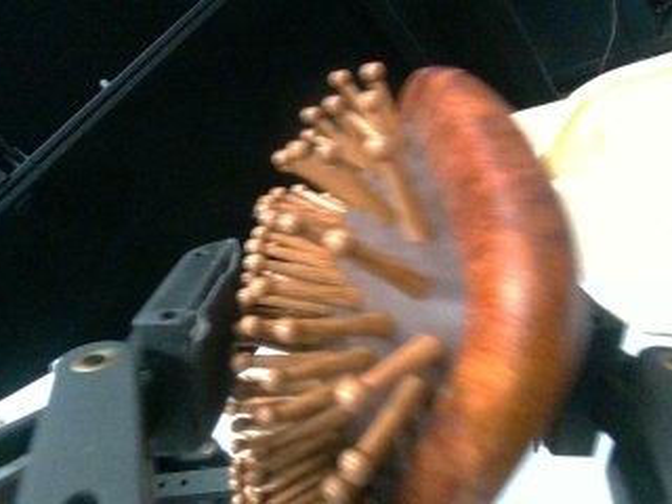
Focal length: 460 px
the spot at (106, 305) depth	101 centimeters
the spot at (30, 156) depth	90 centimeters
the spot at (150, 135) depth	102 centimeters
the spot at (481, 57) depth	138 centimeters
